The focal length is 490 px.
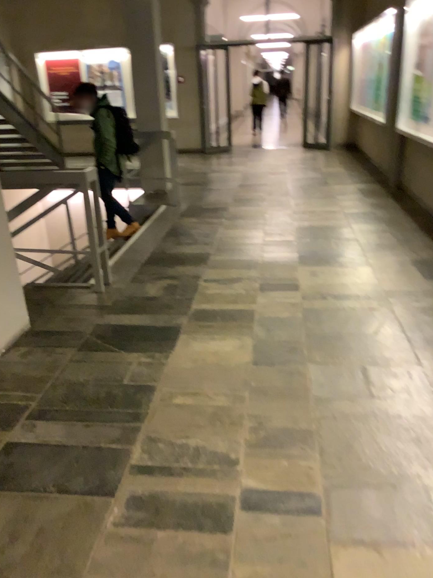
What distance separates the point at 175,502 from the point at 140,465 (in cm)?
25

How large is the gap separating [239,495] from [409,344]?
1518mm

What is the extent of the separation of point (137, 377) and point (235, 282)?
1417mm

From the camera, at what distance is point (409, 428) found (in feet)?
7.01

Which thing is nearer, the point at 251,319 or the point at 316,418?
the point at 316,418

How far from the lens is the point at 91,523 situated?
173cm

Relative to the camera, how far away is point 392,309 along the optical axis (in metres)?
3.23

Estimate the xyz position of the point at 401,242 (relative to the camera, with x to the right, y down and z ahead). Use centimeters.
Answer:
(168, -42, 444)

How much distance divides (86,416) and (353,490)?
1.22m

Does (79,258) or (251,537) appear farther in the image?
(79,258)

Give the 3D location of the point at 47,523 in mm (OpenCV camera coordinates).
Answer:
(-596, 825, 1735)

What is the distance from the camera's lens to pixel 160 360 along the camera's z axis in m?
2.74

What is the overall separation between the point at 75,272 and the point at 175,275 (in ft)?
2.61

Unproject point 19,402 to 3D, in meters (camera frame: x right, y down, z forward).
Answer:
(-0.97, 0.56, 2.41)

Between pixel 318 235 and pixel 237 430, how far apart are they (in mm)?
2959

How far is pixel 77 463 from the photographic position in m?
2.01

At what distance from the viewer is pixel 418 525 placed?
1.66 m

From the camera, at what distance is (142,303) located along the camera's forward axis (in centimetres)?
346

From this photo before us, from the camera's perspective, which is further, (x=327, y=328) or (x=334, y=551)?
(x=327, y=328)

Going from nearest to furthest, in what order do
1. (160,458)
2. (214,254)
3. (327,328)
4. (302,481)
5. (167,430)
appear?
(302,481), (160,458), (167,430), (327,328), (214,254)

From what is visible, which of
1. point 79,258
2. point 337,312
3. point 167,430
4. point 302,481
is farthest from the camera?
point 79,258

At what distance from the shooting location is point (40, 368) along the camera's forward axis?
2.70 metres

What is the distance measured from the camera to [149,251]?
4573mm
